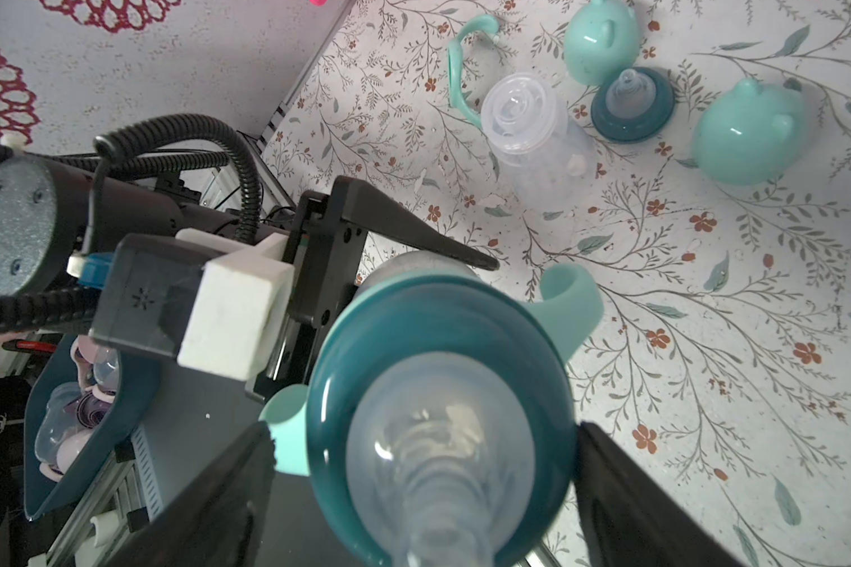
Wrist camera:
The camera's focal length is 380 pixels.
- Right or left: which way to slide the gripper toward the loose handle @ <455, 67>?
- Right.
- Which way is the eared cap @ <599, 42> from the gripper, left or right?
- The eared cap @ <599, 42>? right.
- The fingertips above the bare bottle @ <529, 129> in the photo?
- No.
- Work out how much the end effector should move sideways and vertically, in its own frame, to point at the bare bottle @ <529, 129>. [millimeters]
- Move 70 millimeters to the right and 32 millimeters up.
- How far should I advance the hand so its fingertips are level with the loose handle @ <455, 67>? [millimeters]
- The loose handle @ <455, 67> is 367 millimeters ahead.
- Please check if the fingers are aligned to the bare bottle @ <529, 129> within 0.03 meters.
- no
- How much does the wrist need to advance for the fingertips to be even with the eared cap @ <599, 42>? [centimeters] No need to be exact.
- Looks like 31 centimeters.
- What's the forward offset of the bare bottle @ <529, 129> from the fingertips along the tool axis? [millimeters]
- That'd be 194 millimeters.
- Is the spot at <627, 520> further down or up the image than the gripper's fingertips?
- In the image, the spot at <627, 520> appears further down.
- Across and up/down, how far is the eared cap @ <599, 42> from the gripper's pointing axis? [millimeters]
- To center the eared cap @ <599, 42> on the tool axis, the gripper moves 157 millimeters to the right and 79 millimeters up.
